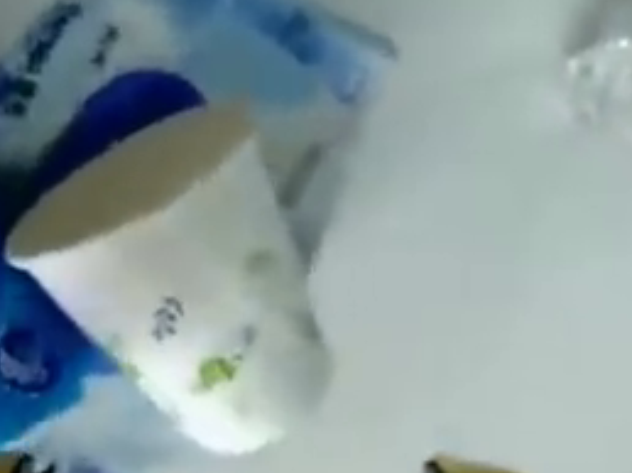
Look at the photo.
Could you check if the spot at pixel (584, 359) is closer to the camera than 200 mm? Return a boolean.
false
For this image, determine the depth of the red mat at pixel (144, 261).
not in frame
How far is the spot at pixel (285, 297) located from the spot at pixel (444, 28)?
166 mm
